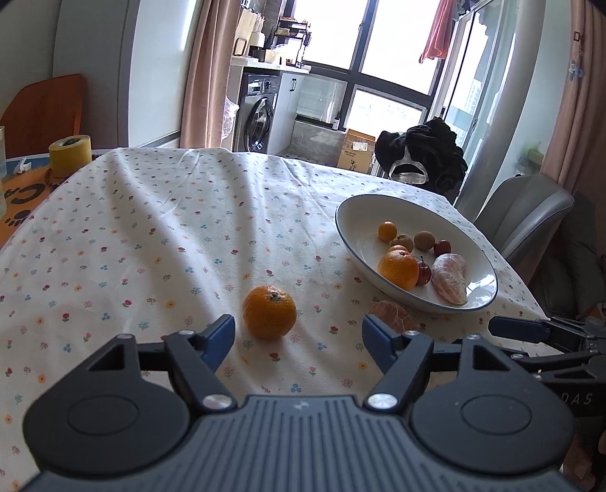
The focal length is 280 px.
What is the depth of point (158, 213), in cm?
27.2
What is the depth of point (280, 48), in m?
2.200
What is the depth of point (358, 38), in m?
2.081
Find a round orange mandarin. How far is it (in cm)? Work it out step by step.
Location: (269, 311)
Edge pixels: (242, 312), (297, 312)
Size in the image = 297 - 242 = 55 px
True size ≈ 3.8 cm
Depth = focal length · true size / size in the image = 280 · 3.8 / 55 = 19.3 cm
